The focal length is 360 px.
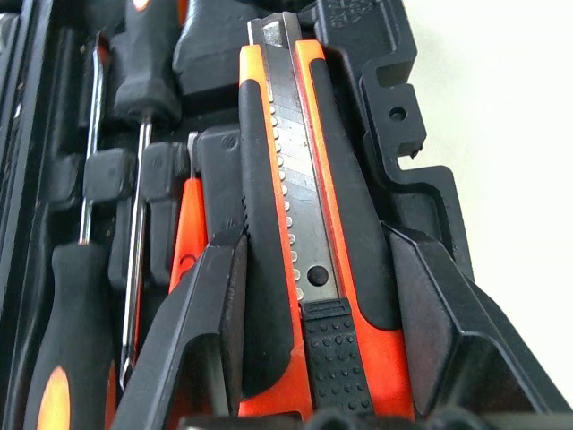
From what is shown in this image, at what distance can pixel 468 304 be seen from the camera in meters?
0.062

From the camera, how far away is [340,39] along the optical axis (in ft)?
0.401

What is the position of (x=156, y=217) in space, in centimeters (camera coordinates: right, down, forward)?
(-4.4, 0.0, 11.8)

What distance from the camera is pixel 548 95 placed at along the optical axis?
132 millimetres

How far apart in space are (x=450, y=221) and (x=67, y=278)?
122 mm

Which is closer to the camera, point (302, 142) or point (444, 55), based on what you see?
point (302, 142)

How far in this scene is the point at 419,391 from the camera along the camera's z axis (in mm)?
70

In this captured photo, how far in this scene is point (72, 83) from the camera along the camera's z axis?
0.150 meters

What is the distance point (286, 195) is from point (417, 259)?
3.8 centimetres

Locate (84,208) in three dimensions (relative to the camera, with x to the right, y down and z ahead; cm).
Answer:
(-7.2, -0.3, 12.5)

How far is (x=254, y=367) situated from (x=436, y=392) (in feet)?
0.120

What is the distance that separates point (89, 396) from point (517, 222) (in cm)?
14.8

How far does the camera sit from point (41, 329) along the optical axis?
114 mm

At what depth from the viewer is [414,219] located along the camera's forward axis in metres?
0.105

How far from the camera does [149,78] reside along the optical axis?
0.132m

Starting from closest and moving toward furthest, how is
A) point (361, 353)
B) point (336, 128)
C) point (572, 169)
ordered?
point (361, 353) → point (336, 128) → point (572, 169)

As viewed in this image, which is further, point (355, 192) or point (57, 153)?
point (57, 153)

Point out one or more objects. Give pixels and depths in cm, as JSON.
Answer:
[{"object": "orange-and-black utility knife", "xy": [305, 242], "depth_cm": 9.0}]
